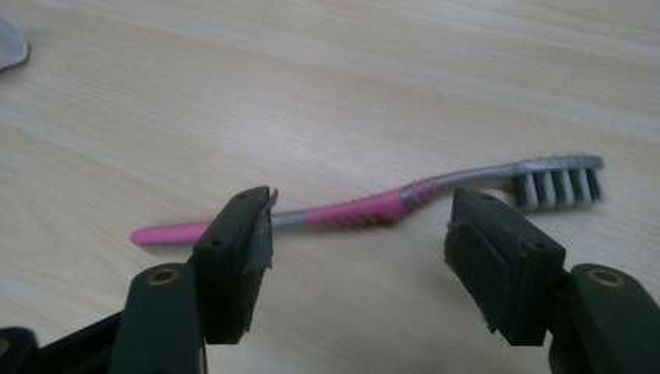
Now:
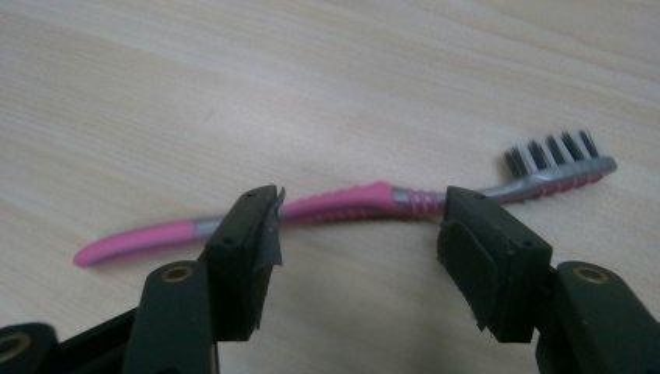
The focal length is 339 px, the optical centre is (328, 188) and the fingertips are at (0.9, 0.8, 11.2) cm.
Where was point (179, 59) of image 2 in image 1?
[220, 42]
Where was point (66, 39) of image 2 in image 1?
[135, 31]
